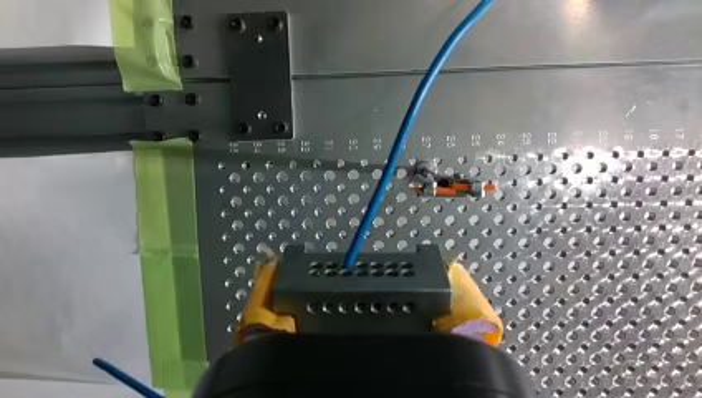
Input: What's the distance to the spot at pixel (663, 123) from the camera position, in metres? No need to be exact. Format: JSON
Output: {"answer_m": 0.40}
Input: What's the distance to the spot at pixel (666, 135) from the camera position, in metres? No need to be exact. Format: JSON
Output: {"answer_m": 0.40}
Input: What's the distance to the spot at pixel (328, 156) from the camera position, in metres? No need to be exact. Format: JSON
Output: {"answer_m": 0.41}
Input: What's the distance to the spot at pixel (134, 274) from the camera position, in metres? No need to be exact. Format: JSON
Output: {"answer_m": 0.43}
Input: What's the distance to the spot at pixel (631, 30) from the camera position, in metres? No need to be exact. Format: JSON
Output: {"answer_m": 0.39}
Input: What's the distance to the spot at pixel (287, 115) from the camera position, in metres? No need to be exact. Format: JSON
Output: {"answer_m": 0.40}
